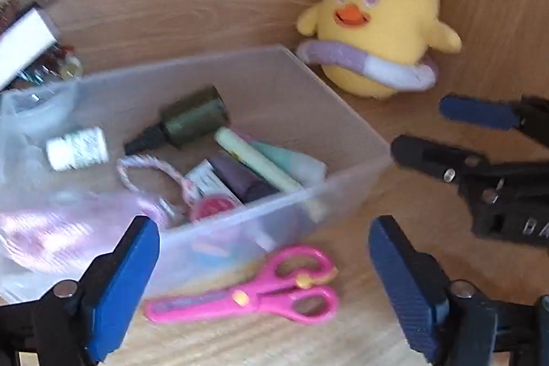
Query: If the small white bottle at (75, 148) is handed over to where the dark olive bottle at (191, 118) sits, which way does it travel in the image, left or right?
Result: right
Query: Suppose the dark olive bottle at (191, 118) gets carried past the small white bottle at (75, 148) to its far side. Would it go right or left across the image?
Result: left
